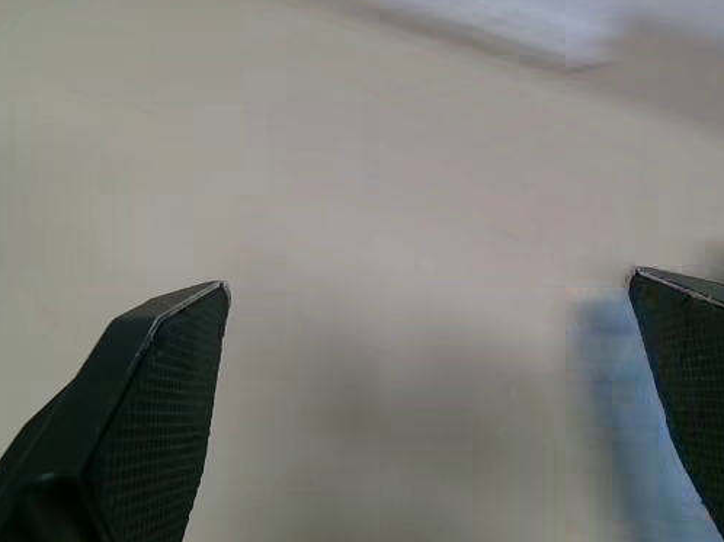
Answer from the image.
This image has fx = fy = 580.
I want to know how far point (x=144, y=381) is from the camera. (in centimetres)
6.8 cm
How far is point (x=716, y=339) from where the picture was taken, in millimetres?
75 mm
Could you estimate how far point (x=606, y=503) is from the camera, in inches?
6.5 in
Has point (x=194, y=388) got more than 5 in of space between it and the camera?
no
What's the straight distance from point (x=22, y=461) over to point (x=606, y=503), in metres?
0.157 m
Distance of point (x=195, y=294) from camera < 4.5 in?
yes
